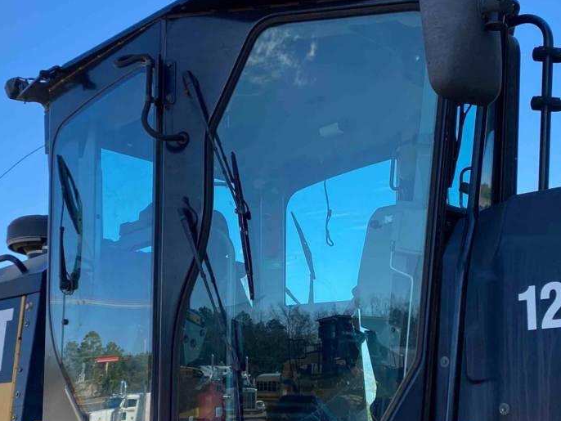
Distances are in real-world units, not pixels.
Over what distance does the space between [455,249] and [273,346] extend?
0.58 m

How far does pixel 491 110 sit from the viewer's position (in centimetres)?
307

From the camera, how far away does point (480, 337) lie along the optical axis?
2542 mm

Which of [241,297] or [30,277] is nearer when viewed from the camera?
[241,297]

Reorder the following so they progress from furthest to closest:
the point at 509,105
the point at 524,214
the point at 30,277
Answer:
1. the point at 30,277
2. the point at 509,105
3. the point at 524,214

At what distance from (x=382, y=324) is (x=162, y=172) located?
83cm

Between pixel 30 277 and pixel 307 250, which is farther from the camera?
pixel 30 277

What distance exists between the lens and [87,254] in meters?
3.33

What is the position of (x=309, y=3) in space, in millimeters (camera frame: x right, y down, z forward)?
(85, -603, 2903)

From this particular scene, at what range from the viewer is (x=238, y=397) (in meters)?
2.78

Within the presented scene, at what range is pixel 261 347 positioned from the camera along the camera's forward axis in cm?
278

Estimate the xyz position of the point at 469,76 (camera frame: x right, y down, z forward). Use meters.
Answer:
(0.44, -0.31, 2.27)

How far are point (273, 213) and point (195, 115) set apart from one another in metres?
0.39

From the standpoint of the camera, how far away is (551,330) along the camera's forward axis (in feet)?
7.94

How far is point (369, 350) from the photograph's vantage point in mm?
2676

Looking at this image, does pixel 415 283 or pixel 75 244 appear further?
pixel 75 244

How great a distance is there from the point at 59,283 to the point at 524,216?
1676 millimetres

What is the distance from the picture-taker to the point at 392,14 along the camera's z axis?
2818 millimetres

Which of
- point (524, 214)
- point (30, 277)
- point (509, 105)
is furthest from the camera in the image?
point (30, 277)

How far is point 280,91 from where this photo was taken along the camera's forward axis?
9.56ft

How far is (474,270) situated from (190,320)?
2.79 feet

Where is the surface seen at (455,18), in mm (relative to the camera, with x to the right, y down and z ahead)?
(396, -432, 2238)

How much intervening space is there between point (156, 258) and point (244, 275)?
29cm
